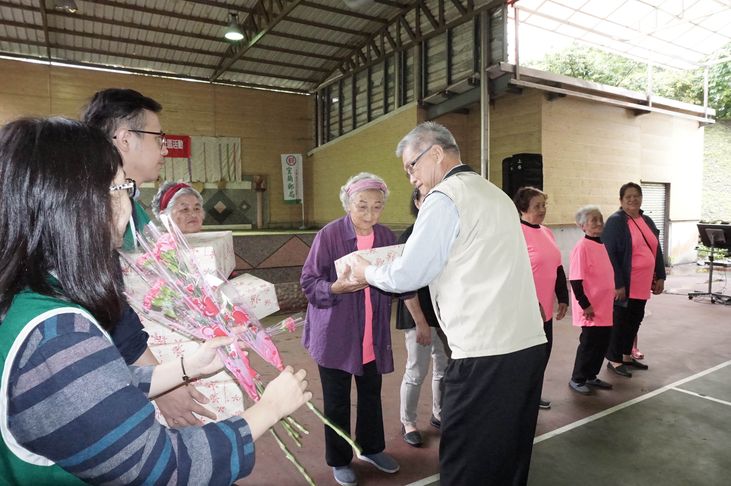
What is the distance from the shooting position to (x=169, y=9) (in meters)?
8.70

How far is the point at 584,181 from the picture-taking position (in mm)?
8320

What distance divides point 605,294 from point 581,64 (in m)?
17.6

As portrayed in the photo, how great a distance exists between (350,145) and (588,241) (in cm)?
824

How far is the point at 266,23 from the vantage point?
29.2ft

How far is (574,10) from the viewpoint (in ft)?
28.6

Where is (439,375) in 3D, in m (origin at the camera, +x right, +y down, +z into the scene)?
(0.49, 0.87, 2.76)

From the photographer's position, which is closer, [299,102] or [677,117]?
[677,117]

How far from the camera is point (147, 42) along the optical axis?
9750mm

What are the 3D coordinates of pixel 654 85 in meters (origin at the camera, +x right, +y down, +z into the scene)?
(11.13, -6.05, 16.08)

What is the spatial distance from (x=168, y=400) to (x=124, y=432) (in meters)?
0.67

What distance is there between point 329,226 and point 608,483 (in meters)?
1.99

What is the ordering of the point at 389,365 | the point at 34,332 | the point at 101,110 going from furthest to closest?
the point at 389,365
the point at 101,110
the point at 34,332

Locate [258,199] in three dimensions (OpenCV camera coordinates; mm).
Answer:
(-3183, -1296, 12484)

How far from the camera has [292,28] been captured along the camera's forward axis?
962 centimetres

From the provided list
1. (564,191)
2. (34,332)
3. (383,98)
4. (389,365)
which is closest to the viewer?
(34,332)

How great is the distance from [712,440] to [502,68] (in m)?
5.87

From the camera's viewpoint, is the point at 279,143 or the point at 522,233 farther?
the point at 279,143

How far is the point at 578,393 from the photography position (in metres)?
3.28

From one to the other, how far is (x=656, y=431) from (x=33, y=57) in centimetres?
1330

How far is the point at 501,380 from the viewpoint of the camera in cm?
142

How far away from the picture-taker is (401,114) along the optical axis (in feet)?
29.3

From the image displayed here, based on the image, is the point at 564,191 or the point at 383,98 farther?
the point at 383,98
